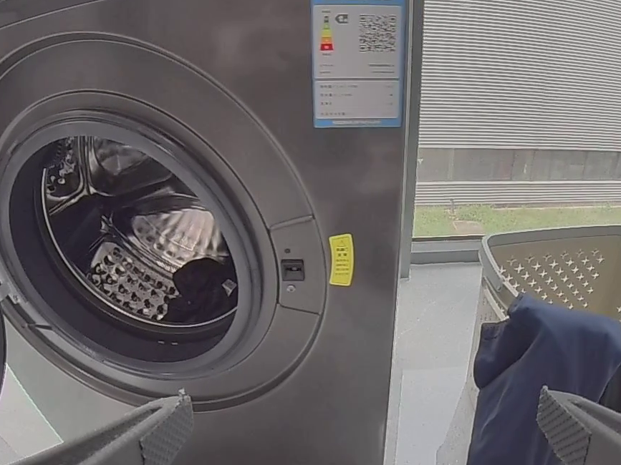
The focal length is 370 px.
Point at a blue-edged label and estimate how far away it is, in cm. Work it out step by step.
Position in the image: (355, 17)
Opposite edges: (312, 53), (405, 53)
Size in the image = 405 - 312 = 93 px
Real size ≈ 6.7 cm
Depth = focal length * real size / size in the image = 370 * 6.7 / 93 = 26.7 cm
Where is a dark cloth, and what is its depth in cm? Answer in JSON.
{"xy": [541, 345], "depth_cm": 41.5}
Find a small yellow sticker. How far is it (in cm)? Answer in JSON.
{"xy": [341, 246], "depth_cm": 32.4}
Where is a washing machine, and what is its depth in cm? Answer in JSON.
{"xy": [150, 63], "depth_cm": 25.6}
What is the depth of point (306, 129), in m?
0.28
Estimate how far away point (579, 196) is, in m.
1.21
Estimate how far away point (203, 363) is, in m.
0.40
